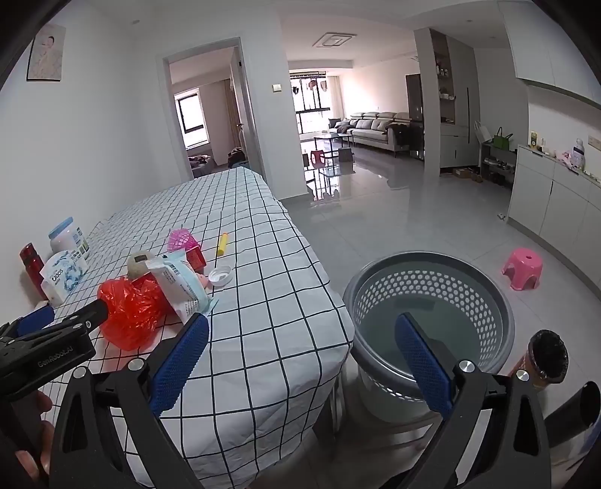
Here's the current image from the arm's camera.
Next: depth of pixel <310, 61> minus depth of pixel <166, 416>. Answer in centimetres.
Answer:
417.8
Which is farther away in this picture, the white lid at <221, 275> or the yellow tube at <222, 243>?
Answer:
yellow tube
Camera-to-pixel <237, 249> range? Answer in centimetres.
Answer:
42.3
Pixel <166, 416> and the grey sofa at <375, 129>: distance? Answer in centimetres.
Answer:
560.8
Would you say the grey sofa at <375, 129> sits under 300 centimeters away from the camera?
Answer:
No.
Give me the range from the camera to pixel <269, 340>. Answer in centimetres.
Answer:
24.7
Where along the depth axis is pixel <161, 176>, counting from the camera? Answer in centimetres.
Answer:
192.4
